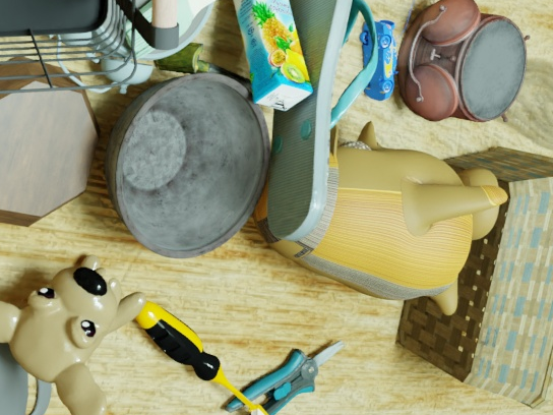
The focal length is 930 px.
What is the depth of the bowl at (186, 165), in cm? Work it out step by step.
Edges: (190, 74), (188, 258)
True span ≈ 14.5 cm
Span in the image = sqrt((190 - 188)^2 + (258 - 74)^2) = 184 px
Depth = focal length * true span / span in the image = 930 * 14.5 / 184 = 73.3 cm
